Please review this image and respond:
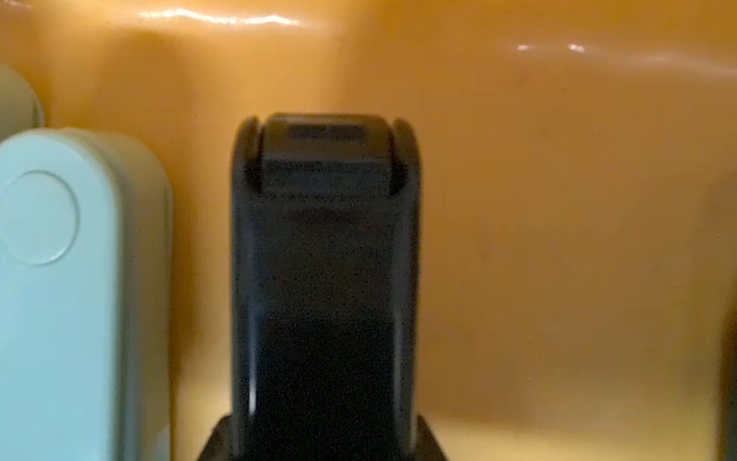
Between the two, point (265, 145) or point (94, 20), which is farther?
point (94, 20)

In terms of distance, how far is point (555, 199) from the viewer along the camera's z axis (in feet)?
0.38

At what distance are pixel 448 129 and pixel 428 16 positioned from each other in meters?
0.02

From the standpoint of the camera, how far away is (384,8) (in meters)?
0.10

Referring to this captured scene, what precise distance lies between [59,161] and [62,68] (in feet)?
0.10

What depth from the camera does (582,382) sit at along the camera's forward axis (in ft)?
0.40

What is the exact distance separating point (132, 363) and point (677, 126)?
0.12 meters

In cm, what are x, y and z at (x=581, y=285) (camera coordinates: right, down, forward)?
(4.5, 1.0, 11.9)

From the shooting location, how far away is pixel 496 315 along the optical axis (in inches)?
4.71

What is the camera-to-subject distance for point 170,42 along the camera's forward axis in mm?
104

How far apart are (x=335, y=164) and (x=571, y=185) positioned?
6.5 cm

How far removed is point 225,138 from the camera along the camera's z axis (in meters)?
0.11

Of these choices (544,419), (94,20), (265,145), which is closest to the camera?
(265,145)

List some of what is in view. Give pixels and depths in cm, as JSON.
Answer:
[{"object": "black pruning plier", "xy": [321, 252], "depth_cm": 7.2}]

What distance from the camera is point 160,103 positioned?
10.8 cm

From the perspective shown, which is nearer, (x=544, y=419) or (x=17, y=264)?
(x=17, y=264)

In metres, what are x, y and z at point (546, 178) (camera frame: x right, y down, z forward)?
(0.038, -0.011, 0.115)

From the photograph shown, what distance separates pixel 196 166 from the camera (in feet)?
0.36
